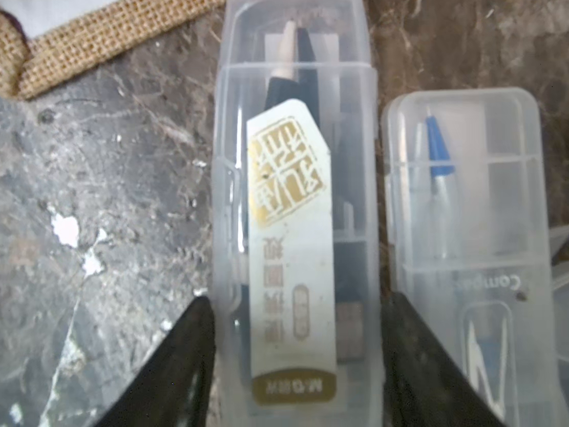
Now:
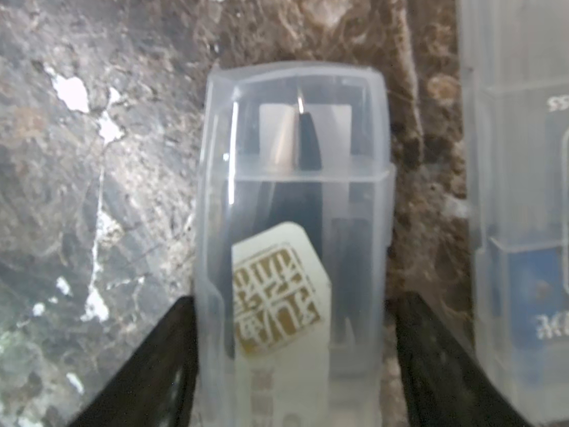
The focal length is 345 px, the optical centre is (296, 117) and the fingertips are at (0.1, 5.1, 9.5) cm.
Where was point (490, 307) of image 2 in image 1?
out of view
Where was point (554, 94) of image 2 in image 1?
[452, 277]
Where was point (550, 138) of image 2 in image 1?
[452, 313]
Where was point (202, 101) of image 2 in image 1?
[176, 246]
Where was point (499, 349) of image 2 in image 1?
out of view
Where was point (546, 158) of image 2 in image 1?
[451, 329]
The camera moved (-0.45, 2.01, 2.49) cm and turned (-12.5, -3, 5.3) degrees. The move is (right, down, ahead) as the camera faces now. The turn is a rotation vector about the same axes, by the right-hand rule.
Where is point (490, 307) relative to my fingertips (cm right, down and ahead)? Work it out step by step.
Match in image 1: out of view, so can't triangulate
Depth by eye ≈ 8.6 cm
Right of the camera ≈ 4.9 cm
Down from the camera ≈ 4.4 cm
From the fingertips = (right, down, depth) - fingertips = (4.9, 4.4, 8.6) - (0.1, 5.1, 9.5) = (4.8, -0.7, -0.9) cm
Would the fingertips close on that exact spot? maybe
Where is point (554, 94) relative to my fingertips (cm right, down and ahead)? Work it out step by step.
Match in image 1: (452, 277)
Lens distortion: small, but non-square pixels can throw off triangulation
Depth by eye ≈ 7.5 cm
Right of the camera = (x - centre x) · depth / focal length = (554 - 296) · 7.5 / 345 = 5.6 cm
Down from the camera = (y - centre y) · depth / focal length = (94 - 117) · 7.5 / 345 = -0.5 cm
From the fingertips = (right, down, depth) - fingertips = (5.6, -0.5, 7.5) - (0.1, 5.1, 9.5) = (5.5, -5.6, -2.0) cm
Would the fingertips close on that exact spot? no
